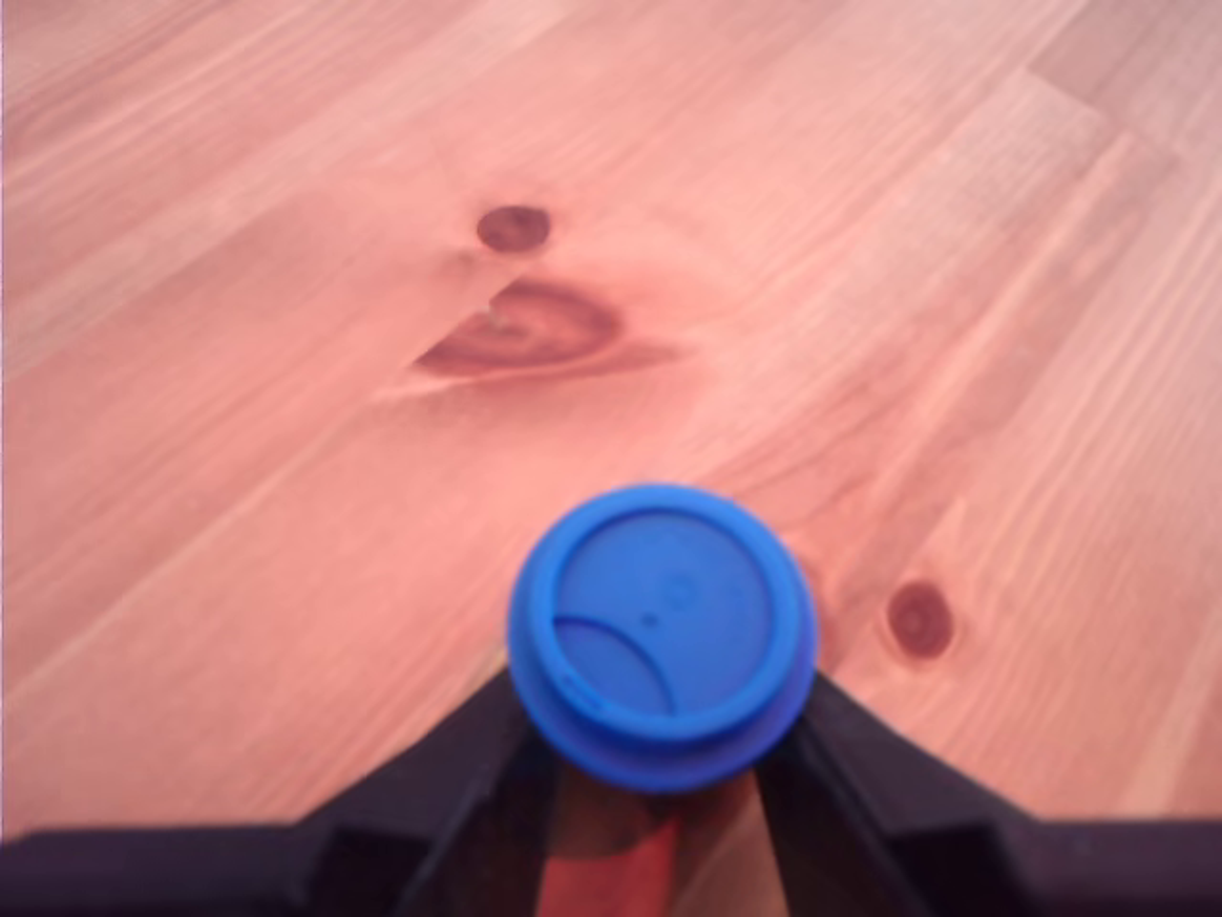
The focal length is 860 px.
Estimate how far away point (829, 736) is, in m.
0.091
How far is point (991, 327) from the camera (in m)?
0.179
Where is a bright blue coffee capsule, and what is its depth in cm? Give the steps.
Pixel: (663, 635)
Edges: (552, 528), (769, 746)
Size in the image = sqrt((769 - 552)**2 + (746 - 528)**2) = 308 px
True size ~ 3.4 cm
Depth = focal length * true size / size in the image = 860 * 3.4 / 308 = 9.5 cm
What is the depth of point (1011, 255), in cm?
19.0
